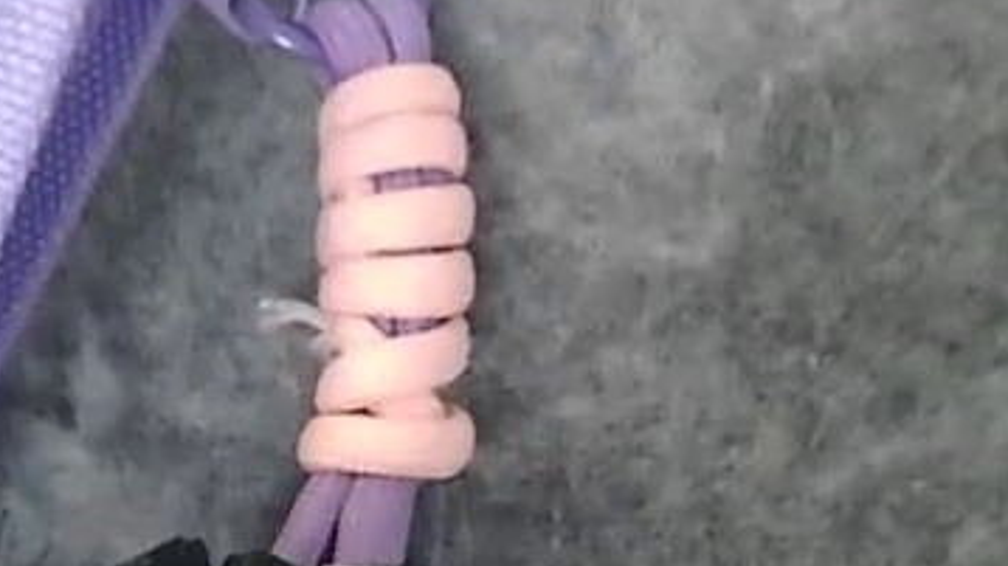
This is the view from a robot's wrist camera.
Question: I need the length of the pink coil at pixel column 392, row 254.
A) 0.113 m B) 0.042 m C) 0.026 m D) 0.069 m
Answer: B

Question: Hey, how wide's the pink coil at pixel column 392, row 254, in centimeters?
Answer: 1.6 cm

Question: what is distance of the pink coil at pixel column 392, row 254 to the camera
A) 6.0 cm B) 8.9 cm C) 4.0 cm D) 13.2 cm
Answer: D

